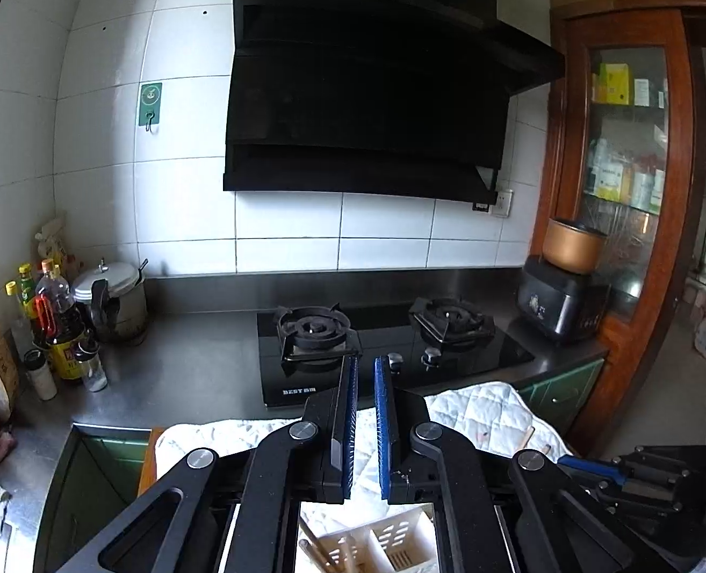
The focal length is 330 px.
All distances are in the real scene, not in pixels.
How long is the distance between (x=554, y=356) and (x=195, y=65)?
138.5 centimetres

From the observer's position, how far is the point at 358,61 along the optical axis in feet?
2.487

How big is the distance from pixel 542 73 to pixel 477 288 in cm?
83.9

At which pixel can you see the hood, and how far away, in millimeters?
(364, 85), 795 millimeters

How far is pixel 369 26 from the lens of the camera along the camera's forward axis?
2.174 ft

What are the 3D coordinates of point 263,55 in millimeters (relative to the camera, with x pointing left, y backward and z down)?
(243, -692, -602)

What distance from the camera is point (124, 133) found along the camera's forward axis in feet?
2.406

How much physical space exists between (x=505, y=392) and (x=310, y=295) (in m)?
0.664

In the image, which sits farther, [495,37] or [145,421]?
[495,37]

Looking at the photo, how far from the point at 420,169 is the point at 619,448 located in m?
1.554

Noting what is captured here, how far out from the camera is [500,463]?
0.221ft

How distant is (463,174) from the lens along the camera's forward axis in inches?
39.98

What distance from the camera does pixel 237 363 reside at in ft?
2.503

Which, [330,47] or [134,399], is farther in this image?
[330,47]

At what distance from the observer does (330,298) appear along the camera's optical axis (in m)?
1.094

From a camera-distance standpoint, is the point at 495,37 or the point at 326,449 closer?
the point at 326,449

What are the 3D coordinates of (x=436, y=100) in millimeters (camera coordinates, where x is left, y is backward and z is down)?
(-244, -862, -559)

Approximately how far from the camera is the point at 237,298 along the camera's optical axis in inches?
39.49
